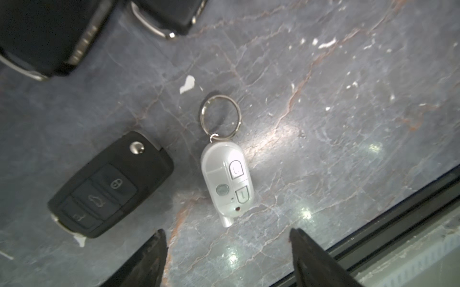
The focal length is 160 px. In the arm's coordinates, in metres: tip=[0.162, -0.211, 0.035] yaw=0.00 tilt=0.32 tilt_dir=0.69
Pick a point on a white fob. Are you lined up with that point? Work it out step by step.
White fob: at (228, 183)
Spot straight below the gripper: (221, 215)
Offset right in the picture: about 0.004 m
Offset up in the picture: about 0.022 m
Picture right, in the arm's axes = (cos(yaw), sin(yaw)) = (cos(0.00), sin(0.00)) = (1.000, 0.000)
Picture up, in the arm's axes = (-sin(yaw), cos(yaw)) = (0.000, 1.000)
Move = offset right * picture right + offset up * picture up = 0.004 * (1.000, 0.000) + 0.022 * (0.000, 1.000) = (0.004, 0.022) m
Goal = tip + move = (0.162, -0.211) + (0.004, 0.022) = (0.166, -0.189) m
Length of the move = sqrt(0.004^2 + 0.022^2) = 0.022 m
Lined up (within 0.02 m)? 0.022 >= 0.02, so no
